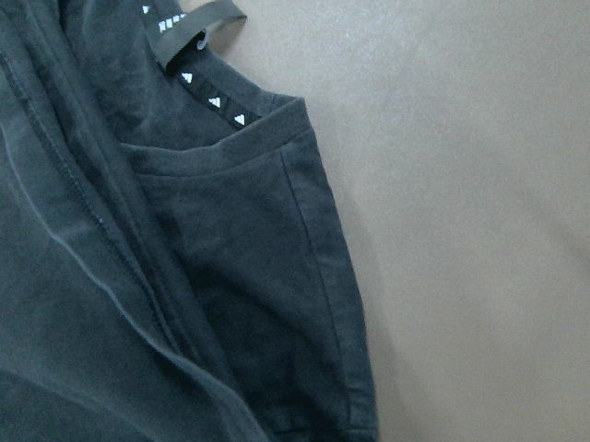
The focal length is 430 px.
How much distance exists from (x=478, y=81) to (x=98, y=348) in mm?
211

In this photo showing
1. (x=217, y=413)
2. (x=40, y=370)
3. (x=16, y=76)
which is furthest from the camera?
(x=16, y=76)

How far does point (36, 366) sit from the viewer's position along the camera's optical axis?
195mm

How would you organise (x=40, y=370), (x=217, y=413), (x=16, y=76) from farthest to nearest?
(x=16, y=76) → (x=40, y=370) → (x=217, y=413)

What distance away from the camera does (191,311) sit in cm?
18.8

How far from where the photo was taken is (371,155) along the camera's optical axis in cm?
19.8

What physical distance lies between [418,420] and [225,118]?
0.540 feet

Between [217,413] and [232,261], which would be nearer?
[217,413]

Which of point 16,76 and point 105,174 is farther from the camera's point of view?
point 16,76

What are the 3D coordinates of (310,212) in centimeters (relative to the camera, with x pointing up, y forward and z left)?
(0.3, 18.9, -0.6)

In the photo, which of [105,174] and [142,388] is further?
[105,174]

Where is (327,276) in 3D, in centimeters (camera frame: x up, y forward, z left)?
(-2.4, 18.2, -1.3)

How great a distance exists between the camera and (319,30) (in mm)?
218

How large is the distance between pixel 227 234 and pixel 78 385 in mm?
91

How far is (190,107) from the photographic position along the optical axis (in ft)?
0.73

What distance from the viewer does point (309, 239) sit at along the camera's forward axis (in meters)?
0.19

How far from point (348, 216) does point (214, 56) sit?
11.0 centimetres

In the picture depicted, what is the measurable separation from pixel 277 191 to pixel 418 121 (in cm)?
7.2

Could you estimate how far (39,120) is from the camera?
22.0 cm

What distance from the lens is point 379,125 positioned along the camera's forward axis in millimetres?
200

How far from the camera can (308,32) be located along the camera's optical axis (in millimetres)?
219

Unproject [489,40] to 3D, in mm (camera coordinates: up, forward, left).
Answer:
(82, 196, -89)

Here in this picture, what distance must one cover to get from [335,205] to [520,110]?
0.298 feet
